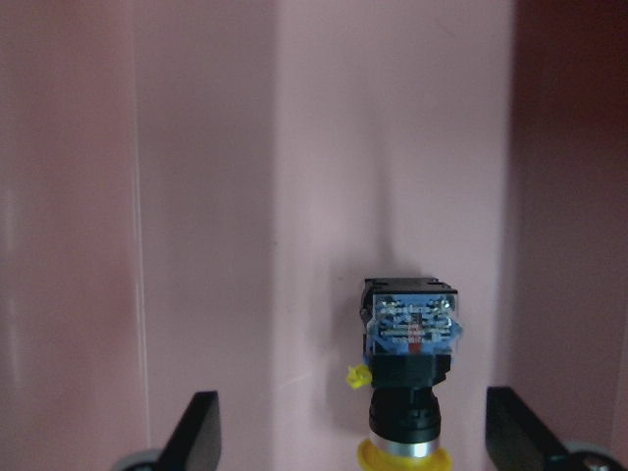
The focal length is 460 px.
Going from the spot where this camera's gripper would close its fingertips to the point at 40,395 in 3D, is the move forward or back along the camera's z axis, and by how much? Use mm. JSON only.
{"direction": "back", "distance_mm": 18}

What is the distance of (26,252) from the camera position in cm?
13.4

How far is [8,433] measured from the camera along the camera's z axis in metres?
0.131

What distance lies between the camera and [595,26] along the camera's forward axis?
18.3 centimetres

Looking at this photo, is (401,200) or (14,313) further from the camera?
(401,200)

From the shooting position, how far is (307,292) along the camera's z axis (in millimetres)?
192

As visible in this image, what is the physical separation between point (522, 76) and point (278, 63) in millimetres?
99

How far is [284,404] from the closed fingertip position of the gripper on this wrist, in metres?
0.047

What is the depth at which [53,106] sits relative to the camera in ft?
0.480

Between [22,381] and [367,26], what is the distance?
173 mm

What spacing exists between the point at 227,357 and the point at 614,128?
188 millimetres

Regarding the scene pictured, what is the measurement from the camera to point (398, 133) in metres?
0.186

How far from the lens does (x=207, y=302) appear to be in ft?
0.625

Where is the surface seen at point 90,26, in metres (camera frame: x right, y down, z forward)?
(-0.082, -0.077, 0.165)

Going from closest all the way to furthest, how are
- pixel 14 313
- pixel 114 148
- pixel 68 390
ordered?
1. pixel 14 313
2. pixel 68 390
3. pixel 114 148

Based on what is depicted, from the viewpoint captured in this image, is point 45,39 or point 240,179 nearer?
point 45,39

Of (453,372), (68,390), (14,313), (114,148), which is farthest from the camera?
(453,372)

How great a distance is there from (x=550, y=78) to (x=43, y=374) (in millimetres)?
216

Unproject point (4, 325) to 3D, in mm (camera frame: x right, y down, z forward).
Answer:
(-88, 25, 129)

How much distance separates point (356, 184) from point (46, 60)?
116 mm

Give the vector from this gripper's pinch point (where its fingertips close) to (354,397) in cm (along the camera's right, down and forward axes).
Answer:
(0.5, 1.2, 3.7)

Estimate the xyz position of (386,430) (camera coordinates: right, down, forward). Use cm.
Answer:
(2.6, 7.2, 16.9)

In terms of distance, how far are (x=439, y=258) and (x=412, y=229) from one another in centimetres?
1.7

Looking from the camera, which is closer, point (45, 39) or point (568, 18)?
point (45, 39)

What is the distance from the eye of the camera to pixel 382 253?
7.52 inches

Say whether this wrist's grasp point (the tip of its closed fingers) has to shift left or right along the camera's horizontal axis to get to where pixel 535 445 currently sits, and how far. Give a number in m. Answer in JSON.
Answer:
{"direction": "right", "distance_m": 0.042}

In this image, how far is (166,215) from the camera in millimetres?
186
